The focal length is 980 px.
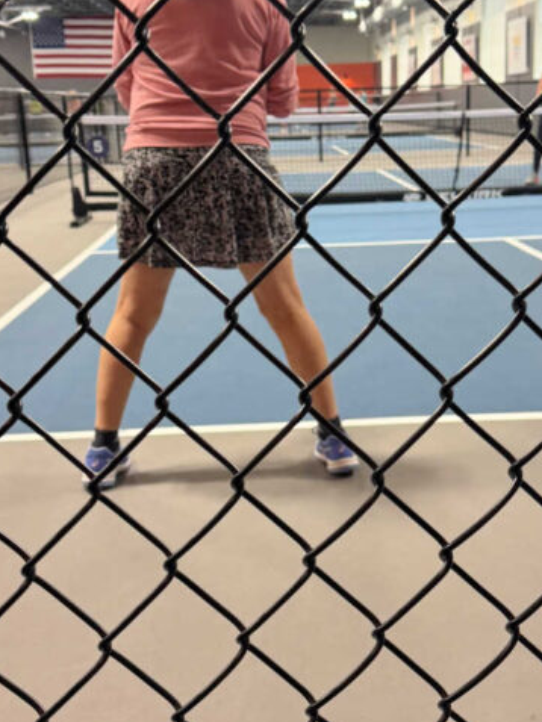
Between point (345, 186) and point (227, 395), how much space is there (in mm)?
8137

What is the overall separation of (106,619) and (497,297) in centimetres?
350

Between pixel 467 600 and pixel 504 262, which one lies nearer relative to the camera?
pixel 467 600

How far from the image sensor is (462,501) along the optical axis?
8.68 feet

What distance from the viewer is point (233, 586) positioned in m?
2.26

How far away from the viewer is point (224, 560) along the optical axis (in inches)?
93.8

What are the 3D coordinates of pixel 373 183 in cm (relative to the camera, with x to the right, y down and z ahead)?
(126, -217, 1196)

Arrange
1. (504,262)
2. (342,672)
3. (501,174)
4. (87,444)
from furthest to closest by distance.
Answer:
(501,174)
(504,262)
(87,444)
(342,672)

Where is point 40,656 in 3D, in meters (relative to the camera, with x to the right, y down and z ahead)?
(-0.48, 0.62, 2.07)

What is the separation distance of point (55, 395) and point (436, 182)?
8.57 metres

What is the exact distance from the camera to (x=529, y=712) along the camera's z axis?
5.90 ft

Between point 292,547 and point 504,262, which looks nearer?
point 292,547

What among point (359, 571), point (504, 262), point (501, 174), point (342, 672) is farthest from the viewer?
point (501, 174)

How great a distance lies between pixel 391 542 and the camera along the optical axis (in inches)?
97.2

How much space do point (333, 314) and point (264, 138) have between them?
7.51 ft

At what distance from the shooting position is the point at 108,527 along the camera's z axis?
263 centimetres

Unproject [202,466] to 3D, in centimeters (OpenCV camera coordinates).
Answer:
(-21, 33, 302)

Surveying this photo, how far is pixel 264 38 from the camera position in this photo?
246cm

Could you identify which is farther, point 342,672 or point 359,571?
point 359,571

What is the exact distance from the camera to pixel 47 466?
10.0 ft

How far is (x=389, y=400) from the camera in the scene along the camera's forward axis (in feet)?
11.5

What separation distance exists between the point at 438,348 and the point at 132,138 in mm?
2068

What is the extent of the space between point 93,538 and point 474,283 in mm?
3551
